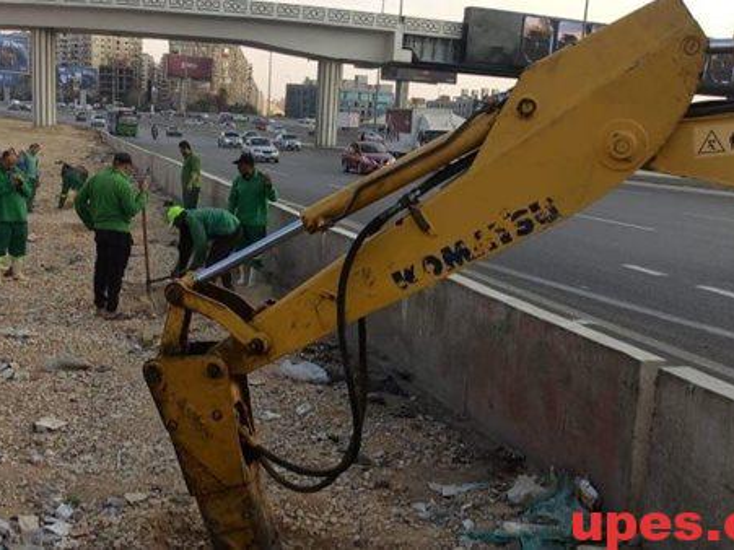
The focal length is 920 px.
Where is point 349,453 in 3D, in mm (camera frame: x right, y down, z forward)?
(-80, 796, 4118)

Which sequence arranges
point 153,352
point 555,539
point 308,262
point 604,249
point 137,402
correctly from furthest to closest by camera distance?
1. point 604,249
2. point 308,262
3. point 153,352
4. point 137,402
5. point 555,539

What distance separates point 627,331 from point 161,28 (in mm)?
52605

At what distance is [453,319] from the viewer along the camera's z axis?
22.4 ft

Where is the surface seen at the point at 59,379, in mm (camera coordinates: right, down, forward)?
(-2532, 865, 7483)

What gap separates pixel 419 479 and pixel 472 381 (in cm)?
93

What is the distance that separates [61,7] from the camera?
56.4 m

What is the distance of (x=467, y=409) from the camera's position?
6531mm

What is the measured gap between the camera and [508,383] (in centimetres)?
605

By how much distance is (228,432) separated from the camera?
4012 mm

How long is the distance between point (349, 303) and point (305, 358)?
461 centimetres

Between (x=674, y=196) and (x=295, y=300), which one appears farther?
(x=674, y=196)

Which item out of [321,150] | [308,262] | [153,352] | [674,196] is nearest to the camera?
[153,352]

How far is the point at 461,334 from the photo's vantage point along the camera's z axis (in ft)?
22.0

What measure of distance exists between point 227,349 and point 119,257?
6300 millimetres

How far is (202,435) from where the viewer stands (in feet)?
13.2

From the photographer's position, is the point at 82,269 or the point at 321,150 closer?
the point at 82,269

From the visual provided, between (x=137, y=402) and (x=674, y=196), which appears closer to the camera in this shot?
(x=137, y=402)

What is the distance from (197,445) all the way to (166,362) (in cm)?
39

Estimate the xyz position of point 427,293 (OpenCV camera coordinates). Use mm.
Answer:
(470, 146, 7240)

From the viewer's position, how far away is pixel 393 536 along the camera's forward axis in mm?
5062

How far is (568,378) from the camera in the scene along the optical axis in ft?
17.9

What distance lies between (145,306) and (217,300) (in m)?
6.32
